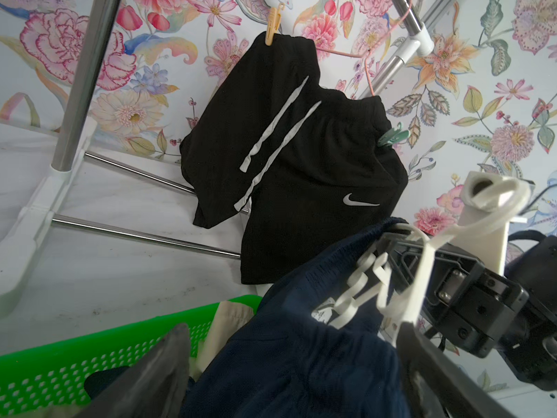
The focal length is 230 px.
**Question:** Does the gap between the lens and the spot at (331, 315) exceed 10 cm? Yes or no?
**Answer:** yes

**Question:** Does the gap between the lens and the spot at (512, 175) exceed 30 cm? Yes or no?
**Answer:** yes

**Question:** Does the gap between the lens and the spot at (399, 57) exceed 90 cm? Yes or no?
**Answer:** no

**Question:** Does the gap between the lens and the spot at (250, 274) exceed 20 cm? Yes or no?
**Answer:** yes

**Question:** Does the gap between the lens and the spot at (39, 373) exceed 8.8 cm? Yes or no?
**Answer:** yes

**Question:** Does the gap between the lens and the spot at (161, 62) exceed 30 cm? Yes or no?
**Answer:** yes

